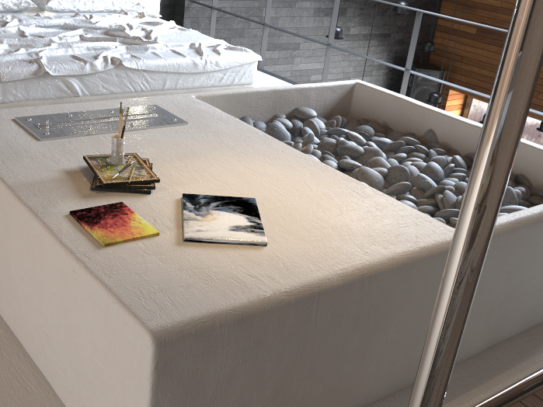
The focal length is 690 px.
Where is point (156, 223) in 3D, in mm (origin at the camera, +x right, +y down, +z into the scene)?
(-370, 64, 2200)

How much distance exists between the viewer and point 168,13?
315 inches

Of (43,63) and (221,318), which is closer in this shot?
(221,318)

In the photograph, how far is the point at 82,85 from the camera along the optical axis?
386 centimetres

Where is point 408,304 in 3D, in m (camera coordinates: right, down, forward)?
(0.46, 0.34, 2.32)

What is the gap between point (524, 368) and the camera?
9.04 feet

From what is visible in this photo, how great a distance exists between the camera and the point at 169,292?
183cm

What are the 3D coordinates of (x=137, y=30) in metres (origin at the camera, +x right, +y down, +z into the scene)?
(-0.93, -1.20, 4.76)

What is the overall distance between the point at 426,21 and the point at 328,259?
9276mm

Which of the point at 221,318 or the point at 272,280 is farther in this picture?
the point at 272,280

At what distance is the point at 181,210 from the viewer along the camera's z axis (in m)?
2.32

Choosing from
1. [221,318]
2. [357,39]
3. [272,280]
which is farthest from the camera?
[357,39]

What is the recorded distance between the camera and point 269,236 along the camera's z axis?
2218 millimetres

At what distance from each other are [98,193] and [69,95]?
1.67 m

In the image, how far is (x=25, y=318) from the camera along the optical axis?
2.36m

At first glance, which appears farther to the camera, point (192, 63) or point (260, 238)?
point (192, 63)

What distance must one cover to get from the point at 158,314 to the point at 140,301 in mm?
74

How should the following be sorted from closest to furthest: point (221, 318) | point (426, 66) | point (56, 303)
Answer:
point (221, 318) → point (56, 303) → point (426, 66)

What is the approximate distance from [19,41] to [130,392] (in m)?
2.92

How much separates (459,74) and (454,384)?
346 inches

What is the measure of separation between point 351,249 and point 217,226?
433 millimetres

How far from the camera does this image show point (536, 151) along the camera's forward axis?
354cm

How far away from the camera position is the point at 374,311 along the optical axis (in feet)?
7.21
